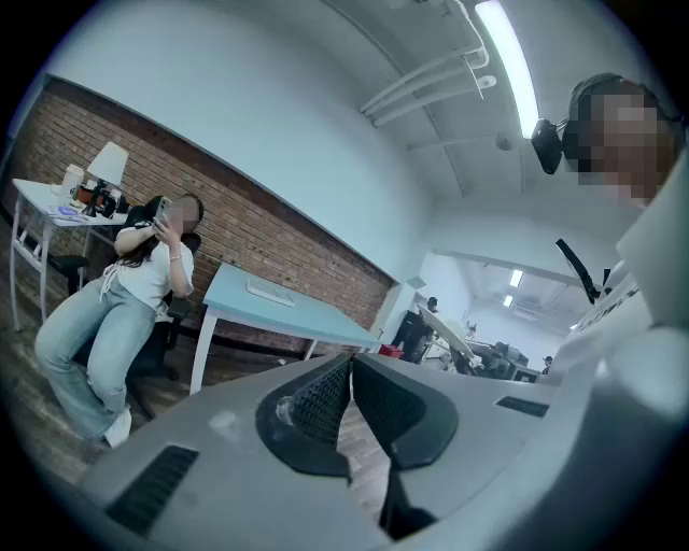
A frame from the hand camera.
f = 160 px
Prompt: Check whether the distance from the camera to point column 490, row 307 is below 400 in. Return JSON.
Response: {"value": true}

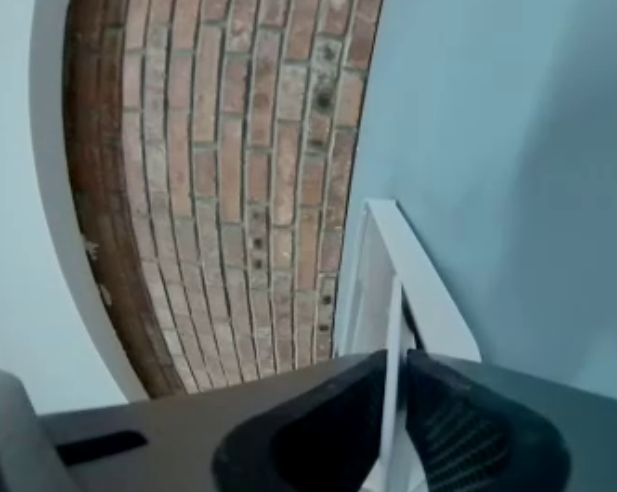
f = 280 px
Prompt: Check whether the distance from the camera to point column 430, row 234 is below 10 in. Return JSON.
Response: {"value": true}

